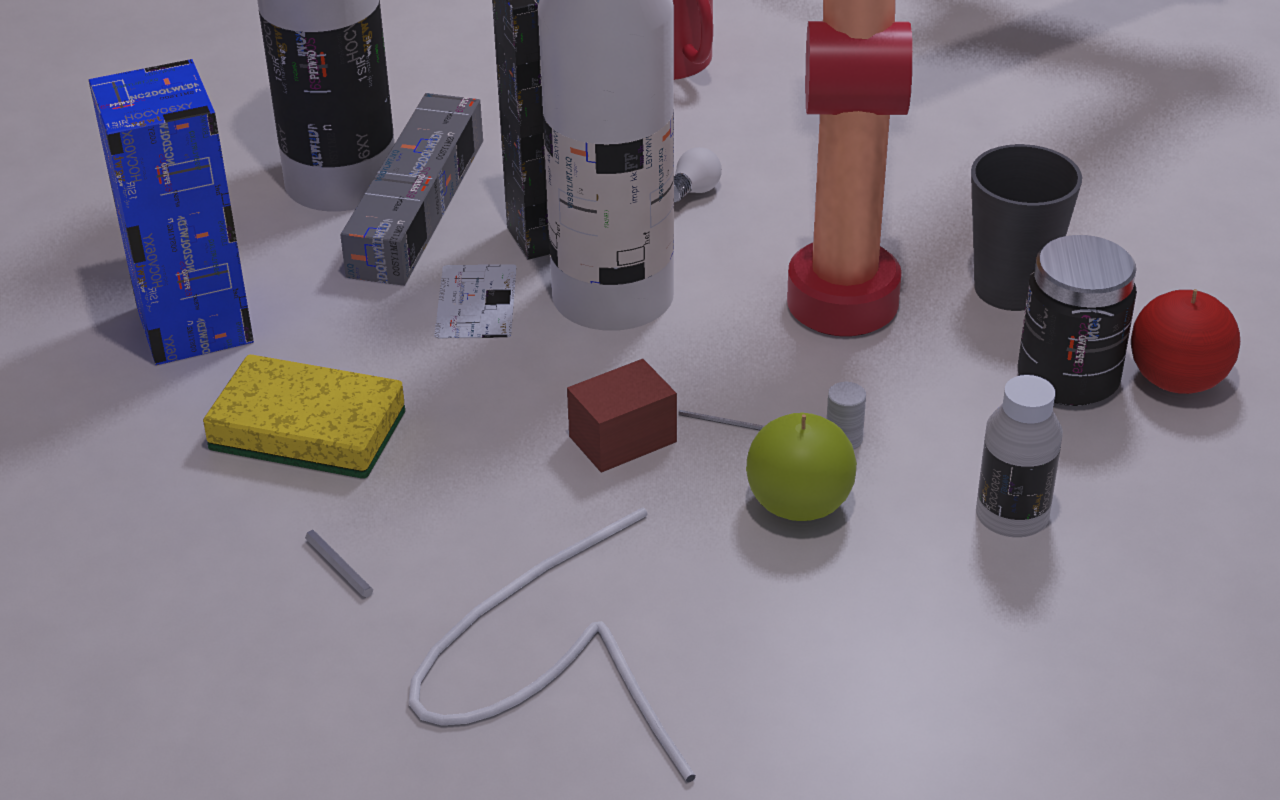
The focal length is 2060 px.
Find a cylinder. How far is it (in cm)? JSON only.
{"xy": [848, 410], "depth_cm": 132.4}
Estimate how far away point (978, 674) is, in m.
1.194
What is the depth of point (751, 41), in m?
1.754
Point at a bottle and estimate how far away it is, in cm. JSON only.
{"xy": [1020, 459], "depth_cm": 124.1}
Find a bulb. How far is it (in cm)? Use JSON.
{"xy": [696, 172], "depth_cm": 155.3}
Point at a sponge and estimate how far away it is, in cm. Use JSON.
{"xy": [305, 416], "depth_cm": 133.8}
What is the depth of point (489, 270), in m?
1.503
